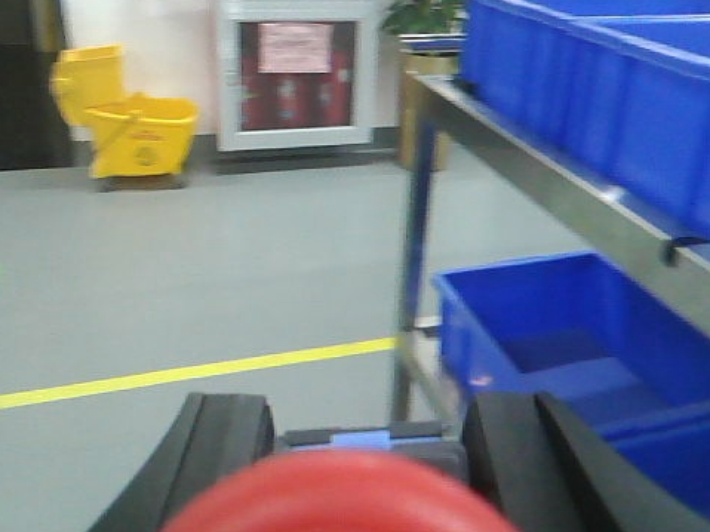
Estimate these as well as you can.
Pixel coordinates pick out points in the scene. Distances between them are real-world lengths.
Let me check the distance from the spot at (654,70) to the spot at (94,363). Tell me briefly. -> Best guess: 1.69 meters.
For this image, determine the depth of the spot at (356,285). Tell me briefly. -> Roughly 2.45 meters from the viewpoint.
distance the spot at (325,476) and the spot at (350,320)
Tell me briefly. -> Around 2.18 meters, point to point.
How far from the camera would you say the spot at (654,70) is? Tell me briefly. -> Somewhere near 0.73 meters.
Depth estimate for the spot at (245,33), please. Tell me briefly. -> I'd estimate 3.09 meters.
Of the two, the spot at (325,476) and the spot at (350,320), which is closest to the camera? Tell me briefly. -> The closer one is the spot at (325,476).
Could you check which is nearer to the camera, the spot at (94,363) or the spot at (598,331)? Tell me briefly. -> The spot at (598,331) is closest.
